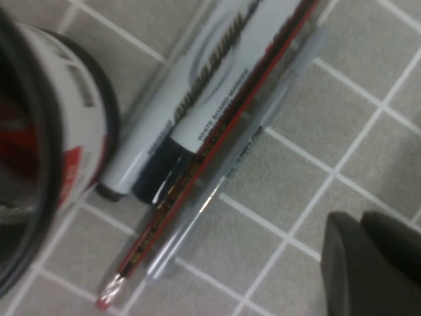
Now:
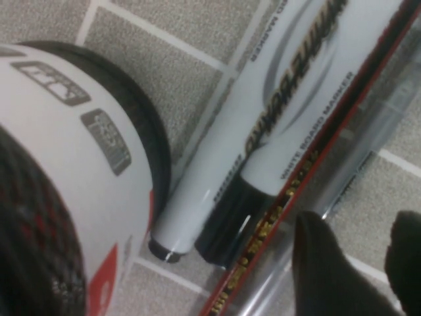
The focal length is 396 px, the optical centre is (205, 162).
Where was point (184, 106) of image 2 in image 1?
[133, 85]
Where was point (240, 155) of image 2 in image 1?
[170, 120]
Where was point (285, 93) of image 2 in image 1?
[205, 80]
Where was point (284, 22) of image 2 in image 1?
[206, 32]
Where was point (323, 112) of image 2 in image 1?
[229, 94]
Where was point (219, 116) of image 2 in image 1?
[158, 92]
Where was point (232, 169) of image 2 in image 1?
[164, 130]
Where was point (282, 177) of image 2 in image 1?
[199, 138]
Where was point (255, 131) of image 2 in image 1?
[182, 104]
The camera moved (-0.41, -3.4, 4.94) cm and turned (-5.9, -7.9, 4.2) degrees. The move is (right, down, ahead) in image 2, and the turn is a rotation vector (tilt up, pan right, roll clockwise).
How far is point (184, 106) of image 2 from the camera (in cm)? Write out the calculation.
Match in image 1: (133, 85)
Lens distortion: small
Without the rotation = (133, 85) rotated by (5.9, 7.9, -4.2) degrees = (180, 47)
Shift in y = 47 - 106 = -59 px
Pixels from centre = 47 - 162 = -115 px
Depth = (focal length * move down - pixels from centre * move ahead) / shift = (396 * (-3.4) - (-115) * 4.94) / (-59) = (-1346.4 - (-568.1)) / (-59) = -778.3 / (-59) = 13.2 cm
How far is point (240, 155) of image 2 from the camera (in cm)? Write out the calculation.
Match in image 1: (170, 120)
Lens distortion: small
Without the rotation = (170, 120) rotated by (5.9, 7.9, -4.2) degrees = (220, 79)
Shift in y = 79 - 155 = -76 px
Pixels from centre = 79 - 162 = -83 px
Depth = (focal length * move down - pixels from centre * move ahead) / shift = (396 * (-3.4) - (-83) * 4.94) / (-76) = (-1346.4 - (-410.02)) / (-76) = -936.38 / (-76) = 12.3 cm
